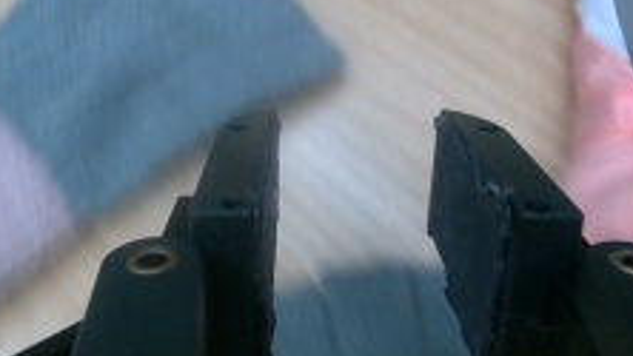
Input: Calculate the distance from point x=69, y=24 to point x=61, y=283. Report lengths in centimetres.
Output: 9.3 centimetres
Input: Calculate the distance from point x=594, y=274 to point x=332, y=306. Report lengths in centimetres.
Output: 11.5 centimetres
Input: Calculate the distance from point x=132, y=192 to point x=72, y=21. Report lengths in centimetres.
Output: 7.4 centimetres
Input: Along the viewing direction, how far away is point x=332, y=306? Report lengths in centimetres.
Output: 17.9 centimetres
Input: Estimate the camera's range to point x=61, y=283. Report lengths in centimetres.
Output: 18.4 centimetres
